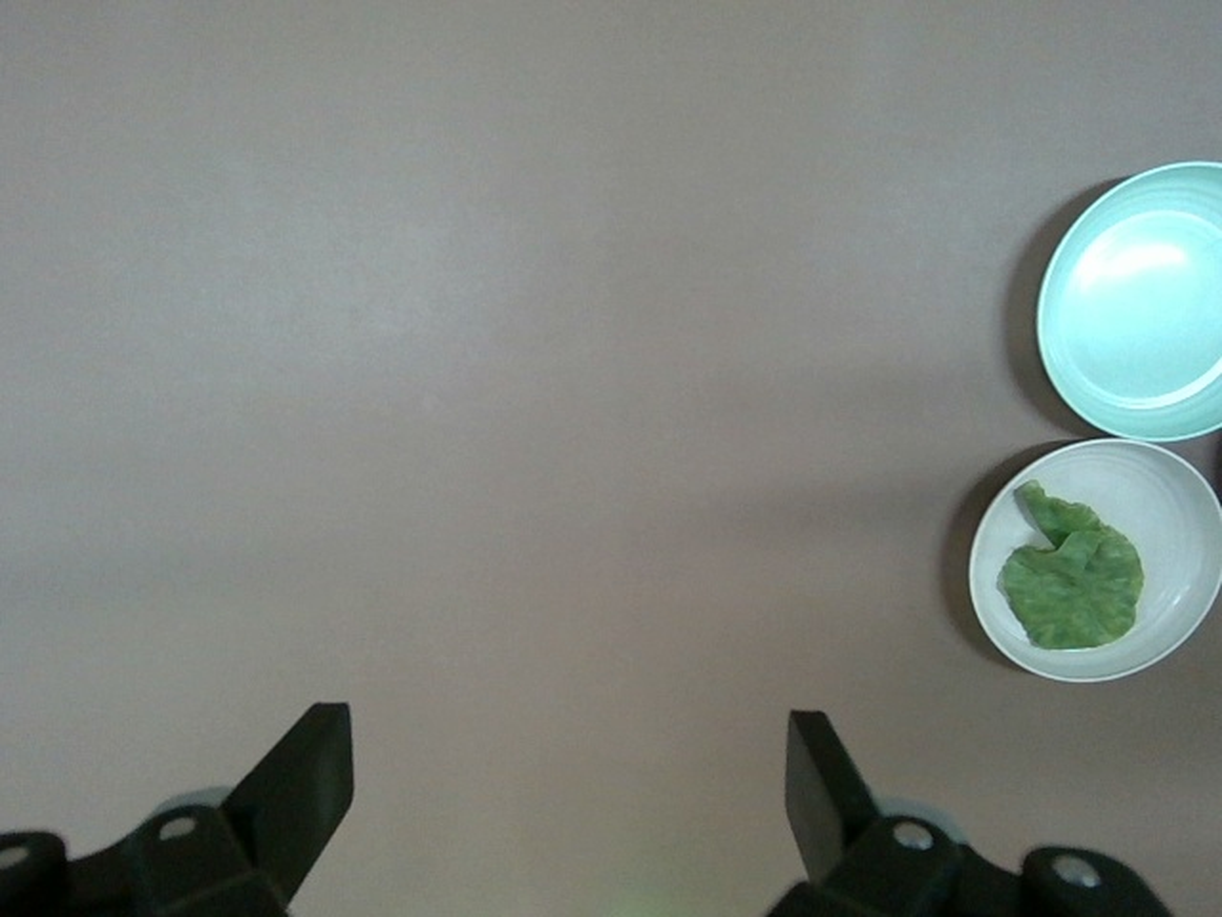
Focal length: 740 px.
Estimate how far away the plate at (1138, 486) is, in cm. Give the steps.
Physical size ≈ 19.6 cm
Opposite edges: (1095, 442), (1095, 681)
Apparent size = 681 − 442 = 239 px
Depth = focal length × physical size ÷ apparent size = 740 × 19.6 ÷ 239 = 60.7 cm
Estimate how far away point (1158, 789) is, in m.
0.636
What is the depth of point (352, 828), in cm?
65.2
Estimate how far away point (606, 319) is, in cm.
56.3
